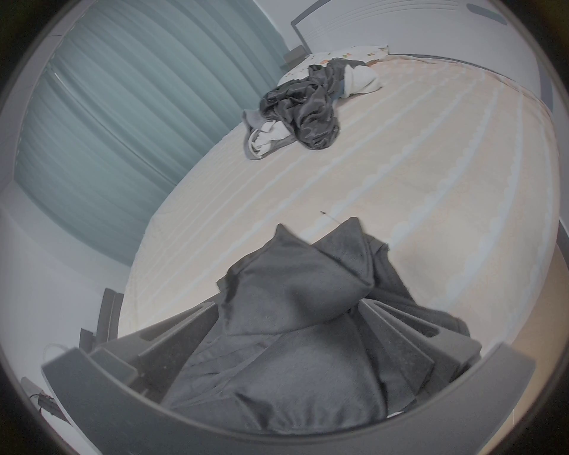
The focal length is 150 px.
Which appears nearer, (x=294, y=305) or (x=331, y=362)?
(x=331, y=362)

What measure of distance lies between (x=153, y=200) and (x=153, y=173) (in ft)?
1.01

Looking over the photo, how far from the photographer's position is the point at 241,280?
0.21 m

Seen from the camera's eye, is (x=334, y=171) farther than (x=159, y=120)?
No

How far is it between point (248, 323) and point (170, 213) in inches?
32.02

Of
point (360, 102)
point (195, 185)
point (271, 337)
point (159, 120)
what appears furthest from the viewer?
point (159, 120)

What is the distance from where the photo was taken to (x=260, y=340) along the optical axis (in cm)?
14.3

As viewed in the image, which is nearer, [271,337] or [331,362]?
[331,362]

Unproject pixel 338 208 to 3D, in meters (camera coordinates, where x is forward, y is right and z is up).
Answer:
(0.195, 0.072, 0.025)

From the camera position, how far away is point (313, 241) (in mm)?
192

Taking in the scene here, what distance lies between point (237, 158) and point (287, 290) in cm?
51.2

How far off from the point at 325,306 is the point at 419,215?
0.14m

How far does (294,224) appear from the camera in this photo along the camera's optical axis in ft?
0.73

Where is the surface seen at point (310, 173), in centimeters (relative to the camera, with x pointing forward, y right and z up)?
(26.1, 4.6, 9.5)

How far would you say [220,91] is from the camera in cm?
100.0

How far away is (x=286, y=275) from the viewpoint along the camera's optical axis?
0.581ft

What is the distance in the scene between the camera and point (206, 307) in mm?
78

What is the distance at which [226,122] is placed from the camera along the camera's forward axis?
119.1 centimetres

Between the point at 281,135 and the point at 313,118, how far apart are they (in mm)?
95

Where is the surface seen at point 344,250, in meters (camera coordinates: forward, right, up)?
(0.156, 0.064, -0.024)

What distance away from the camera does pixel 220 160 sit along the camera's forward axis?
2.139 feet

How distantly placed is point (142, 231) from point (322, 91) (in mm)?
2201

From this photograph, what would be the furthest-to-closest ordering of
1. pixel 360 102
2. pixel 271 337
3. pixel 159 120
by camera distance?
pixel 159 120
pixel 360 102
pixel 271 337
